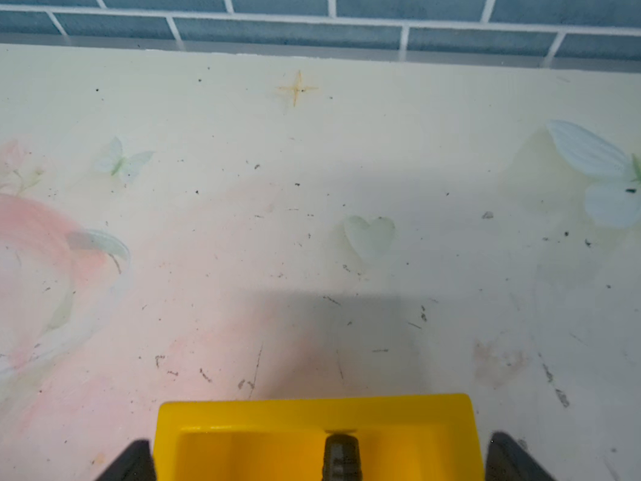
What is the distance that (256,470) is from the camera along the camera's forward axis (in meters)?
0.22

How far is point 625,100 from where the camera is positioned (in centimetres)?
30.2

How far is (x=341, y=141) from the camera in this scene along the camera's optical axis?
0.30 meters

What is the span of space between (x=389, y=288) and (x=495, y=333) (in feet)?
0.21

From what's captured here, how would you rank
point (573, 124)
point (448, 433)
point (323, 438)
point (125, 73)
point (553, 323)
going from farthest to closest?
point (125, 73) → point (573, 124) → point (553, 323) → point (323, 438) → point (448, 433)

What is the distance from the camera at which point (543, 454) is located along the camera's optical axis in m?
0.22

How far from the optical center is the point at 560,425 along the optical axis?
22.3cm

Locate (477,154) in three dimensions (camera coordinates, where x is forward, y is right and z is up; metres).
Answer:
(0.291, 0.111, 0.057)

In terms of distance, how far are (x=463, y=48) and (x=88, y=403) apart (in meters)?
0.37

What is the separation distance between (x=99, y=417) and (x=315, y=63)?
27.9cm

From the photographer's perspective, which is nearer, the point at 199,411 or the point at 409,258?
the point at 199,411

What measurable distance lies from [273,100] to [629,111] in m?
0.26

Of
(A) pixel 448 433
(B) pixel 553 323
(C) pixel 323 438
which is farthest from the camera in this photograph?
(B) pixel 553 323

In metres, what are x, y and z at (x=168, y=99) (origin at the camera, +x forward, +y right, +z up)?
(0.327, -0.125, 0.109)

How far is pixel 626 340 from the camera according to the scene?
23.8 cm

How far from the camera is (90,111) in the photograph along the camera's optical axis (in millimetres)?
326

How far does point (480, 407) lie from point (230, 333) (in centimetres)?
14.5

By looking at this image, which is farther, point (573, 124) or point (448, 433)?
point (573, 124)

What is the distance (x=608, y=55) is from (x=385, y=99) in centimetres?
19.1

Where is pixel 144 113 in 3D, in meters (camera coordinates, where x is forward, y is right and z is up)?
(0.322, -0.143, 0.097)

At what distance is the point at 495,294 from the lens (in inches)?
9.91

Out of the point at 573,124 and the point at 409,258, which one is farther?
the point at 573,124

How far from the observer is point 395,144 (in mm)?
298
